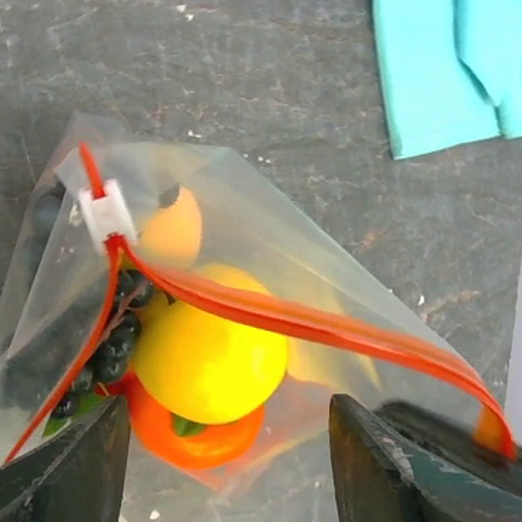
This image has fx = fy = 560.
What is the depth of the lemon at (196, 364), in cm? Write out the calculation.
True span ≈ 6.9 cm
Opposite edges: (137, 345), (274, 390)
Apparent span = √((274 - 137)² + (390 - 345)²) = 144 px
Depth = focal length · true span / apparent span = 560 · 6.9 / 144 = 26.8 cm
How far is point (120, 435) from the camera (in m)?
0.137
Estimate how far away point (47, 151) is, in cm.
32.1
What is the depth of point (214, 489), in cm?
41.7
